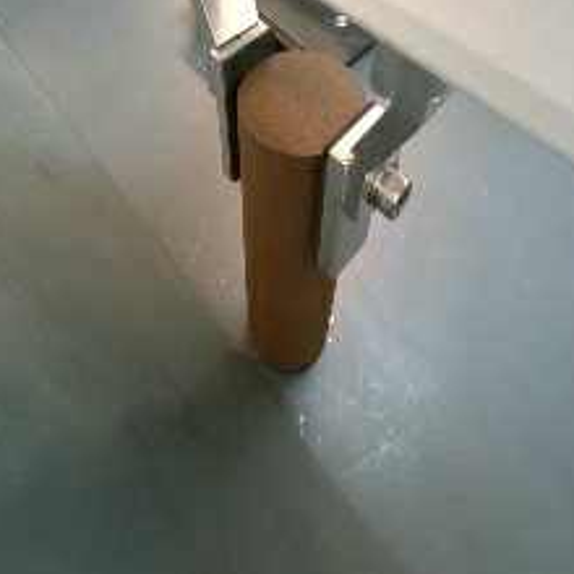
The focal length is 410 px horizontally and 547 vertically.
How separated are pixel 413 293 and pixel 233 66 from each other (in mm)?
141

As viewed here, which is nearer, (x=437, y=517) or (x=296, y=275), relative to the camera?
(x=296, y=275)

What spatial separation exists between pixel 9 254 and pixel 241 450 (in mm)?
142

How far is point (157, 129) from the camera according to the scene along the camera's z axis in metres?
0.261

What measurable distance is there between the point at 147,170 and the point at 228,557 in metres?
0.170

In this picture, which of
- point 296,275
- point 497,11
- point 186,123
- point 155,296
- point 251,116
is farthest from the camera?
point 186,123

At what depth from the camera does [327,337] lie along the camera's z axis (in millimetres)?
209

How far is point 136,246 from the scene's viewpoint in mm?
214

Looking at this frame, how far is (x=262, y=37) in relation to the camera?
132 millimetres

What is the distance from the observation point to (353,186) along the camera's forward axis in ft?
0.363

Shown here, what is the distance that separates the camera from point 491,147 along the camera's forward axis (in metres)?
0.278

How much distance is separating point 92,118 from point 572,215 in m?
0.310

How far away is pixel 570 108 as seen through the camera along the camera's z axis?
2.42 inches

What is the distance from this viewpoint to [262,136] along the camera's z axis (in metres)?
0.116

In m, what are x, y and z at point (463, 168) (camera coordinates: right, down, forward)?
(0.115, -0.058, 0.268)

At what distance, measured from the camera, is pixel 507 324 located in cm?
22.1

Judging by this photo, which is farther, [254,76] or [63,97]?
[63,97]

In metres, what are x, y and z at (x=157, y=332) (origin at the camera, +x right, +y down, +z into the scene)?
(-0.064, 0.017, 0.199)

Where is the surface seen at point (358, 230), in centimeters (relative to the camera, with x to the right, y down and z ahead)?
(2.2, -1.3, 12.6)

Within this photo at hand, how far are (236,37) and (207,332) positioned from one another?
109mm

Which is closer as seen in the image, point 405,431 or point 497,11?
point 497,11

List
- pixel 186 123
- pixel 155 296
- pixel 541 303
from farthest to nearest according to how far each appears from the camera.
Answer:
pixel 186 123, pixel 541 303, pixel 155 296

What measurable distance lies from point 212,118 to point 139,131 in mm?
48
